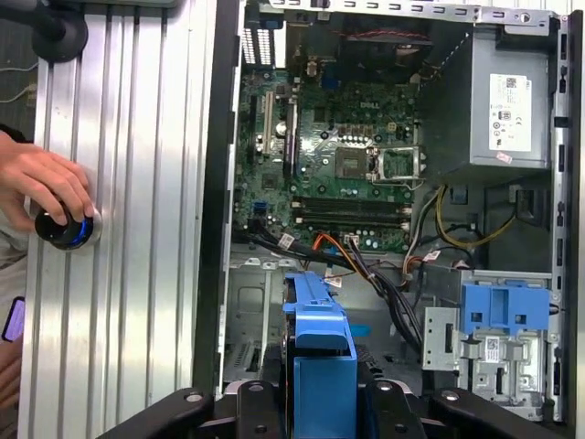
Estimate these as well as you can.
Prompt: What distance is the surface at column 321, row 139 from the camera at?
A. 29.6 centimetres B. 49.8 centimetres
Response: B

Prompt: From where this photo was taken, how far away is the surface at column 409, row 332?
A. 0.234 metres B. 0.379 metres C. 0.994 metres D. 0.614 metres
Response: B

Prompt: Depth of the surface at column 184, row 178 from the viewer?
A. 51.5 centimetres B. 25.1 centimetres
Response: A

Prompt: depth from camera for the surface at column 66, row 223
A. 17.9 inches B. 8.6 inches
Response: A

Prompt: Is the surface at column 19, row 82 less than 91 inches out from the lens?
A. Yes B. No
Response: A

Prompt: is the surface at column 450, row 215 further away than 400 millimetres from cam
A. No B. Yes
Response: B

